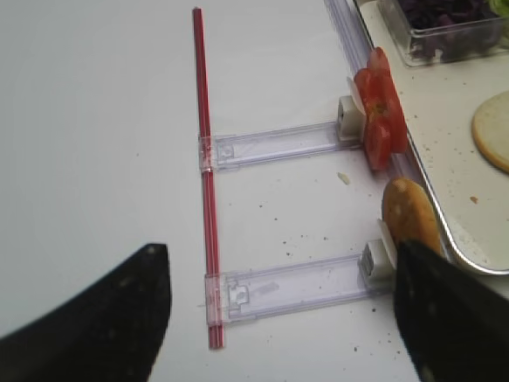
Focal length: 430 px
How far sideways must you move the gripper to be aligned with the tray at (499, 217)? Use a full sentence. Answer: The side-to-side move that centers the gripper on the tray at (499, 217) is 0.180 metres right.
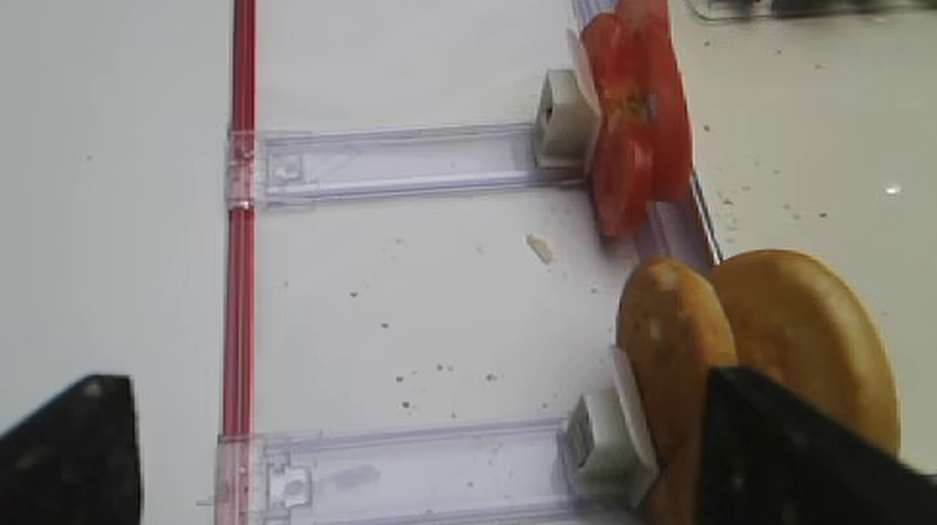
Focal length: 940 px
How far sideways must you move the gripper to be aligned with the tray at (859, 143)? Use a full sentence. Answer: The side-to-side move that centers the gripper on the tray at (859, 143) is 0.196 metres right.
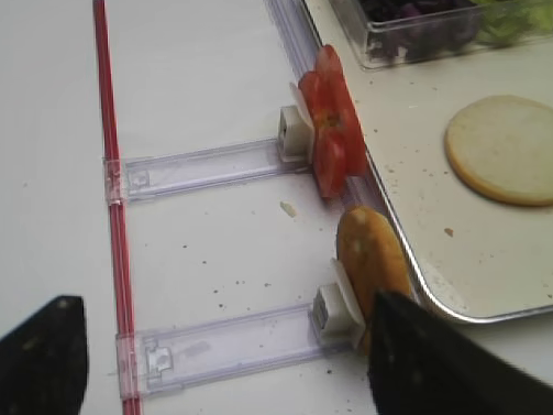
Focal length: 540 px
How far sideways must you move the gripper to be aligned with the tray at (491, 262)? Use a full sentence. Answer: The side-to-side move that centers the gripper on the tray at (491, 262) is 0.175 metres right.
